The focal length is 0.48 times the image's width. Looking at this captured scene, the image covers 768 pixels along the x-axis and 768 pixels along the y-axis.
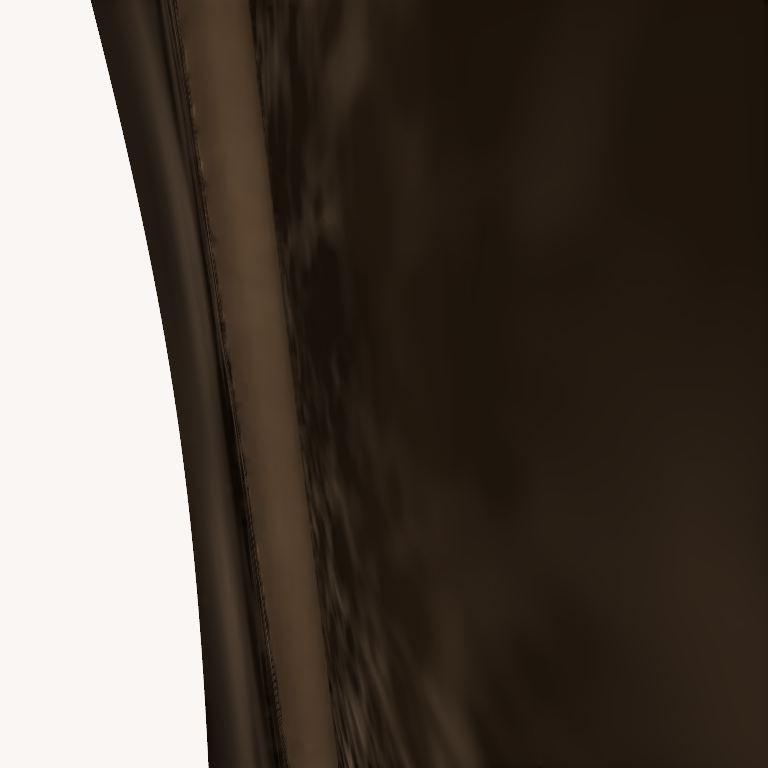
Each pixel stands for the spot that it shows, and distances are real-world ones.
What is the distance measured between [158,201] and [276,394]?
1.296 feet

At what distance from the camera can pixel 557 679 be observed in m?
0.085

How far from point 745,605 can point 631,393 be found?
0.030 m

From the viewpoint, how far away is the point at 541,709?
0.302 ft

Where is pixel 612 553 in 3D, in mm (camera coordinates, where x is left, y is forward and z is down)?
(-40, 67, 30)

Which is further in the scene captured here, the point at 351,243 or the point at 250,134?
the point at 250,134

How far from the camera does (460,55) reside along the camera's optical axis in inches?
3.44

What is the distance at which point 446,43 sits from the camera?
0.300ft

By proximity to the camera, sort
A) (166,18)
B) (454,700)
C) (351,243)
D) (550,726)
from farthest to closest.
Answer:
(351,243), (454,700), (550,726), (166,18)

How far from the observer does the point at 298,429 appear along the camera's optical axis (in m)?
0.417

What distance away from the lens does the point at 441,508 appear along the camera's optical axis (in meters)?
0.127

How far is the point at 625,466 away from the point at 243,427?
0.382 m

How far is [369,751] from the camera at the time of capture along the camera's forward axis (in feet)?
0.970

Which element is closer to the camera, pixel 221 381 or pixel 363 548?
pixel 221 381

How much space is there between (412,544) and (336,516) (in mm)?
150

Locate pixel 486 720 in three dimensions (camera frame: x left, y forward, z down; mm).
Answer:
(-31, 118, 103)

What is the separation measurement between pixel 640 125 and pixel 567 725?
115mm

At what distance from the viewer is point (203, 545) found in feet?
0.066

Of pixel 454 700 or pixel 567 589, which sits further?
pixel 454 700

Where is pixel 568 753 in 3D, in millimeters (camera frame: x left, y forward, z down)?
(-41, 85, 82)

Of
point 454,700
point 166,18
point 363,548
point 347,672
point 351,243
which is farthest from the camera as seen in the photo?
point 347,672

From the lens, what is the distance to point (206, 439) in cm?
3.0

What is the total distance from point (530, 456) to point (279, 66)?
31.6 cm
